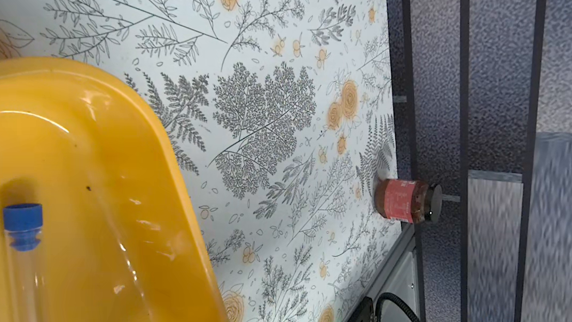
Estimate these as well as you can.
Operator: What would the small can at (409, 201) measure tip to tip (inches)? Roughly is fine.
Robot: 4 in.
Operator: Quick check: width of the small can at (409, 201) (inches)? Roughly is fine.
Robot: 2 in.
Operator: Estimate how far from the lens the small can at (409, 201) is. Measure in inches. Roughly is fine.
Robot: 20 in.
